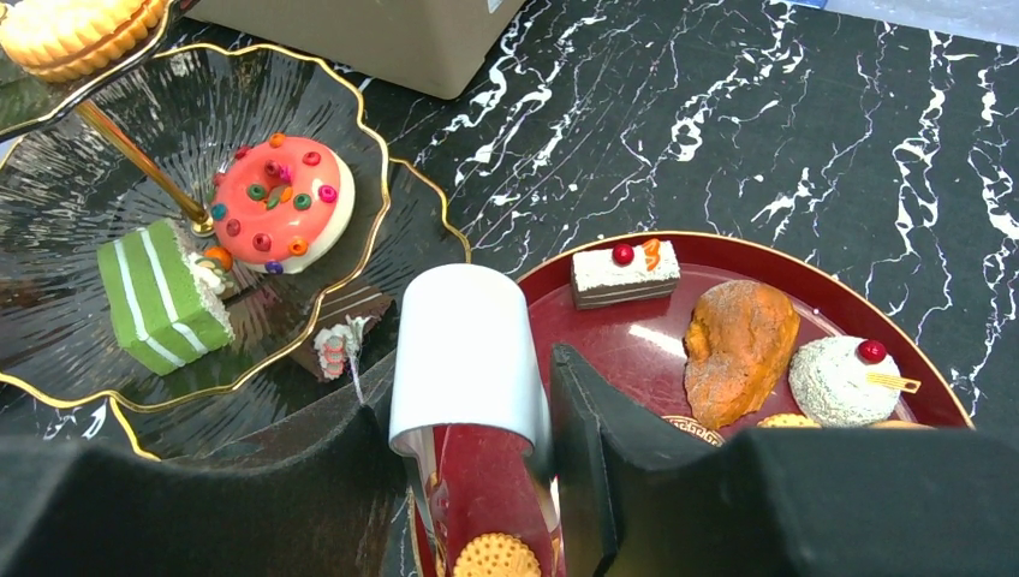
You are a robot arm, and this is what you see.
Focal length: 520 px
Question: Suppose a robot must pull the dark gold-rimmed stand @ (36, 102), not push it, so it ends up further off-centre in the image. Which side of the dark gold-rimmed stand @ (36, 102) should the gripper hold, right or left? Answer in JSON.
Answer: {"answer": "left"}

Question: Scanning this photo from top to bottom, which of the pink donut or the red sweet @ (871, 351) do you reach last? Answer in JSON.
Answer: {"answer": "the red sweet"}

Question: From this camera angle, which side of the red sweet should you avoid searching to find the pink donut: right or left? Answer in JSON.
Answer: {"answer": "right"}

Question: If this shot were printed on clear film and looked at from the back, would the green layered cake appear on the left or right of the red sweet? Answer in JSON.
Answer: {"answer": "right"}

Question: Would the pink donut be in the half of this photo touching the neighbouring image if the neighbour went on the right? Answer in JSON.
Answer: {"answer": "no"}

